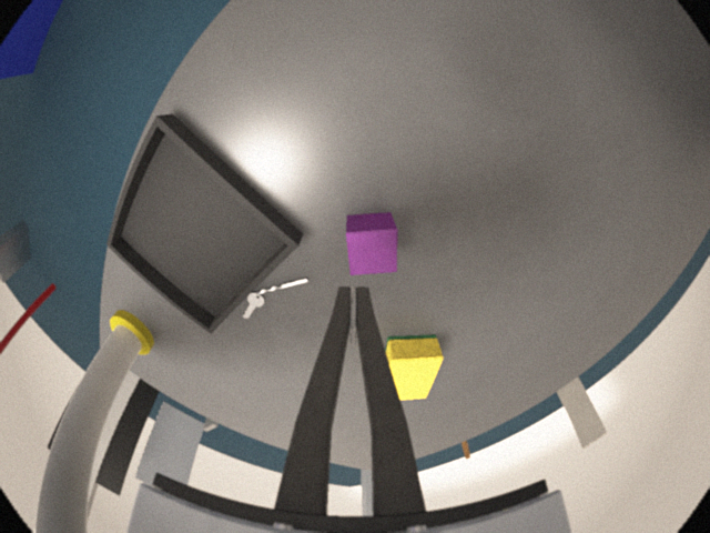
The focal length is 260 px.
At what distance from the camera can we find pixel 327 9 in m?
0.132

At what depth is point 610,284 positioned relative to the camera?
0.287 m

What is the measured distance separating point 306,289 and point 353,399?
0.243m

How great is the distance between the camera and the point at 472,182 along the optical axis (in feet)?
0.699

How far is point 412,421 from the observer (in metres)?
0.465

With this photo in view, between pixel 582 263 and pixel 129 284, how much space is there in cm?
63.8

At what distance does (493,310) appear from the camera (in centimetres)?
29.9

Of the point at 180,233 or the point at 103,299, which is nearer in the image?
the point at 180,233

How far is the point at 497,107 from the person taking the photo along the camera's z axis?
0.174 m

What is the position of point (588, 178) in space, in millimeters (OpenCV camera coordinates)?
(269, -101, 200)

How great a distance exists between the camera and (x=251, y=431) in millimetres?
509

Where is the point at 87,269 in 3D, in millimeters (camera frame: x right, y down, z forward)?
(-2024, 21, 1211)

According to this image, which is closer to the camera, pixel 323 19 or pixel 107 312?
pixel 323 19

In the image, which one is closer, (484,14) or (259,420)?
(484,14)

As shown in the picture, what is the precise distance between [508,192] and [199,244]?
319 mm

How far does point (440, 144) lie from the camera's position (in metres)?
0.196

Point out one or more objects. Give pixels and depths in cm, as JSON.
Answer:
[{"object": "key", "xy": [253, 302], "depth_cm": 28.0}, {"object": "block", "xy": [372, 243], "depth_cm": 20.2}, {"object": "tray", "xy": [195, 225], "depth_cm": 22.7}, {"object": "sponge", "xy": [414, 363], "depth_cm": 28.5}]

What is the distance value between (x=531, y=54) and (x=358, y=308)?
10.52 inches
